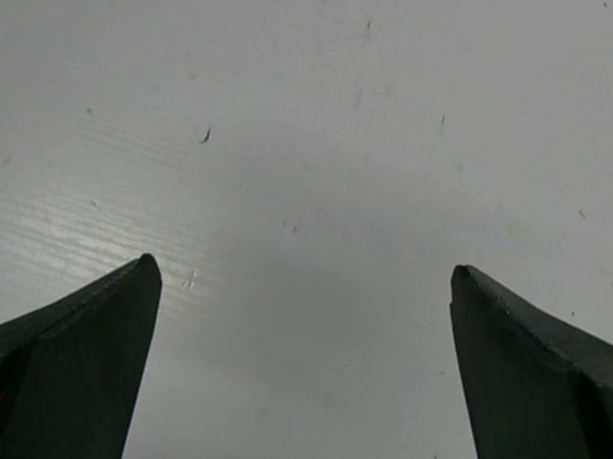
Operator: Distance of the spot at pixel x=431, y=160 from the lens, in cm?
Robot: The camera is 39.7 centimeters from the spot at pixel x=431, y=160.
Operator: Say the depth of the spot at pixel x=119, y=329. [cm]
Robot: Estimated at 12.4 centimeters.
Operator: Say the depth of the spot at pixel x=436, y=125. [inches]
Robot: It's roughly 15.9 inches from the lens.
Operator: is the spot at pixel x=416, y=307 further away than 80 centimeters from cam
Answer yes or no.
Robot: no
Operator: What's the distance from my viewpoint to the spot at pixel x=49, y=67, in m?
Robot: Looks like 0.343 meters.
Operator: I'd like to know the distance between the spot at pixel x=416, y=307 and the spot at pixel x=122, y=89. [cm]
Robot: Just about 22.8 centimeters.
